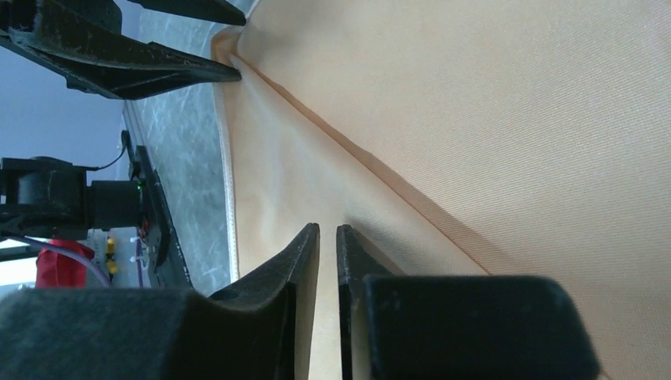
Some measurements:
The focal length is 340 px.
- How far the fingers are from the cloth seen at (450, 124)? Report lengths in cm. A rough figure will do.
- Approximately 7 centimeters.
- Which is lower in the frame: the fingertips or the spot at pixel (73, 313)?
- The spot at pixel (73, 313).
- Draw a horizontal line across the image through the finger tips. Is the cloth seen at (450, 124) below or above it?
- Above.
